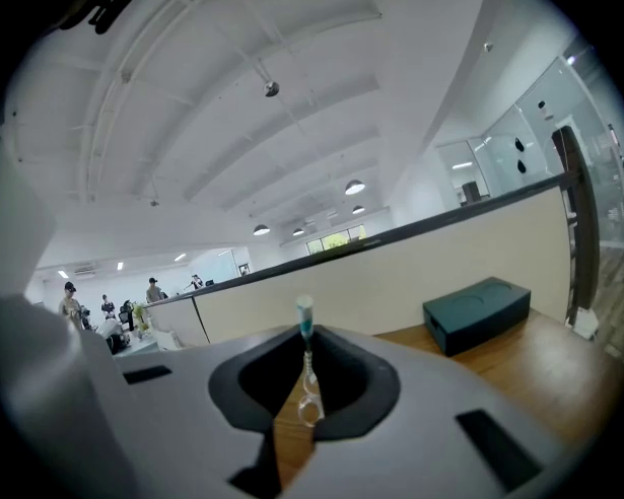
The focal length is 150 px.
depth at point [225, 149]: 2.8 metres
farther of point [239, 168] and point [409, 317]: point [239, 168]
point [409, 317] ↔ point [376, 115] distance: 4.3 metres
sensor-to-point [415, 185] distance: 3.1 metres
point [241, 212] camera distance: 5.6 metres
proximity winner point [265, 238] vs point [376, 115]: point [376, 115]
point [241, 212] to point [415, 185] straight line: 5.8 metres
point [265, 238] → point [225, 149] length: 4.4 metres
